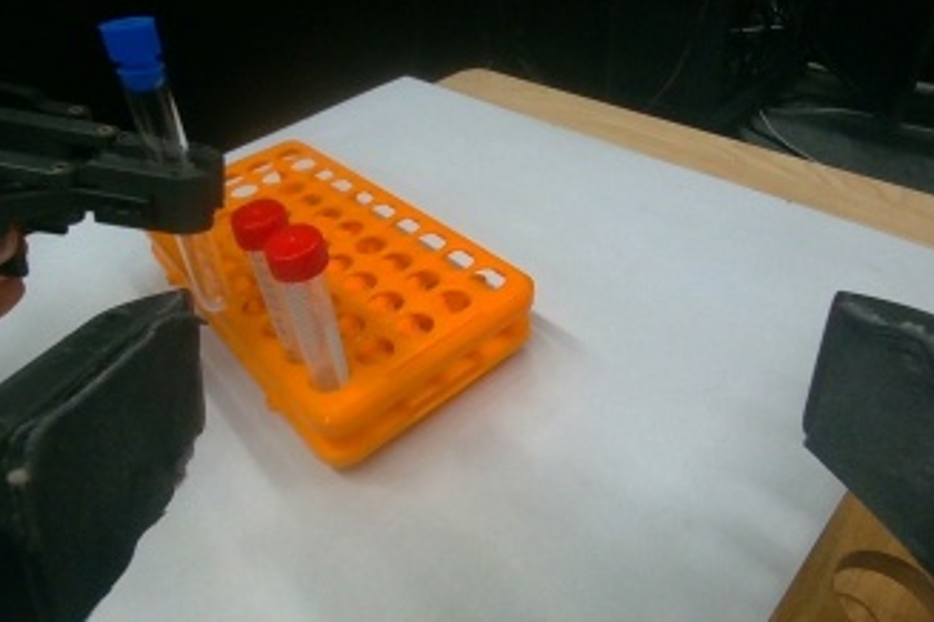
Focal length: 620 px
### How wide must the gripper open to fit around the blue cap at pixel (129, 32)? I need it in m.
0.016 m

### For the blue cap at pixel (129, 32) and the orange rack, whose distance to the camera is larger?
the orange rack

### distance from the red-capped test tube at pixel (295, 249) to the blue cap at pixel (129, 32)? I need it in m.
0.086 m

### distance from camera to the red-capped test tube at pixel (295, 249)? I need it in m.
0.208 m

